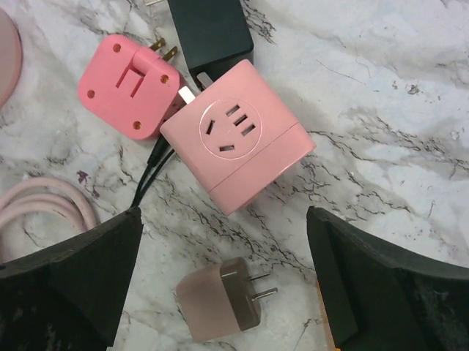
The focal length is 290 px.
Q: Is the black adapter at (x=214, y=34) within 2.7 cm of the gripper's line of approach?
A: Nope
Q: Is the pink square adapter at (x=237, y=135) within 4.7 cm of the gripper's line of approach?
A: Yep
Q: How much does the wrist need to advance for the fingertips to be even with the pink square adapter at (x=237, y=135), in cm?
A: Approximately 2.8 cm
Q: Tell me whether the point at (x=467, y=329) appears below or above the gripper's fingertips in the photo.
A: Below
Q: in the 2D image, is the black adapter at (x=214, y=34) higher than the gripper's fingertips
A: Yep
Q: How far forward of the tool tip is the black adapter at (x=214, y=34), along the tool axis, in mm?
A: Approximately 100 mm
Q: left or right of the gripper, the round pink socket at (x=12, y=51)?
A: Left
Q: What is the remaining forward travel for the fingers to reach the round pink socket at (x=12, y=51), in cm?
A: Approximately 13.0 cm
